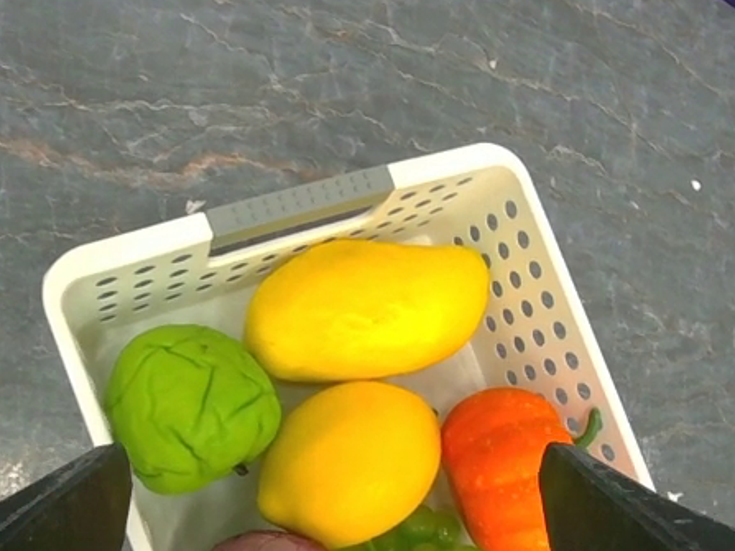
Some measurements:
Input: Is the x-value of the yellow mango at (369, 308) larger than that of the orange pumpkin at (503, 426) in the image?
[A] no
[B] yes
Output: [A] no
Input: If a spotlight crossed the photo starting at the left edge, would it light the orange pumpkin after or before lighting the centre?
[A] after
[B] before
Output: [A] after
